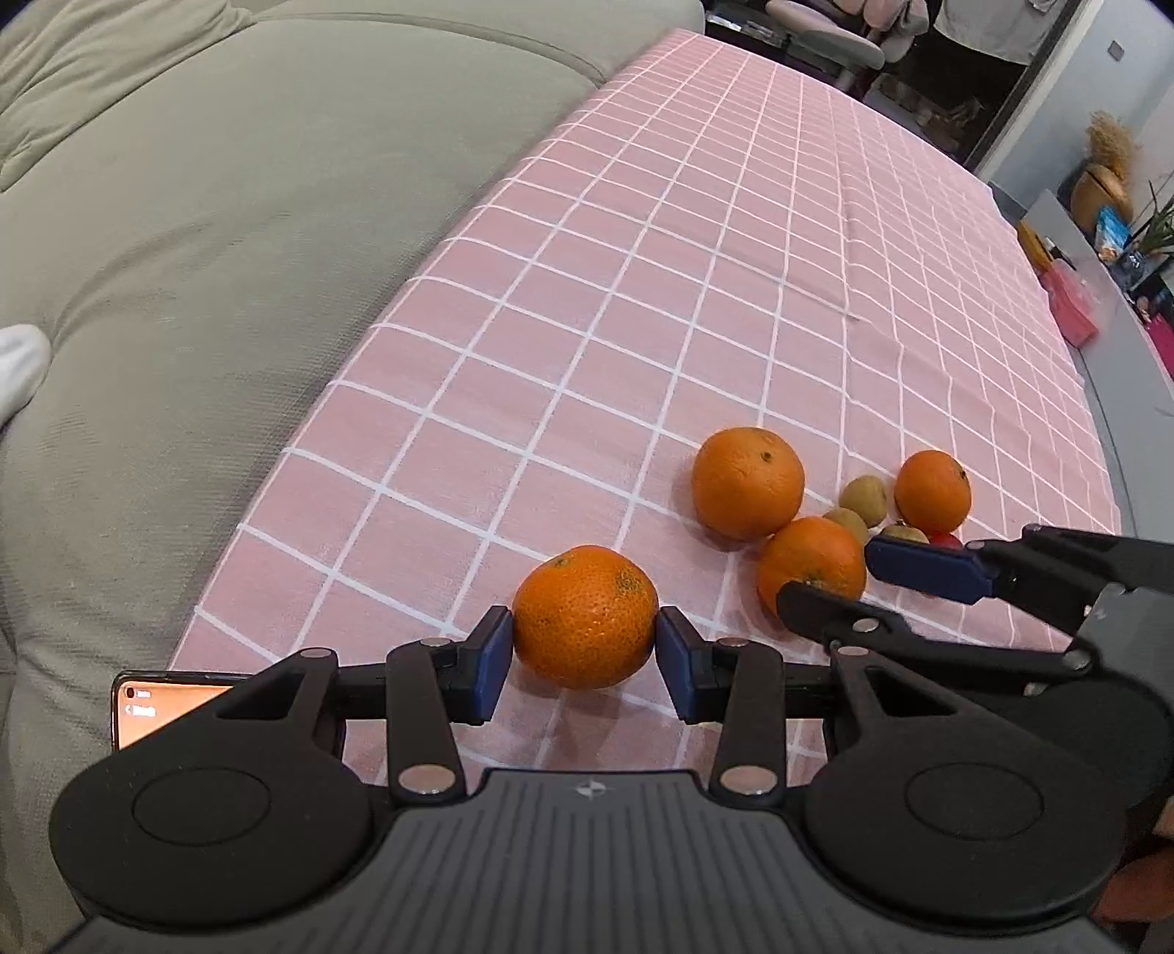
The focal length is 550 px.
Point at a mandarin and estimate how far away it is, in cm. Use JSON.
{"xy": [585, 615], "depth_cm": 13.9}
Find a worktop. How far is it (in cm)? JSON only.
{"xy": [734, 294], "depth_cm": 30.0}
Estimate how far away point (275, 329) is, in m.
0.23
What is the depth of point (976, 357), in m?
0.35
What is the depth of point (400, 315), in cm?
24.4
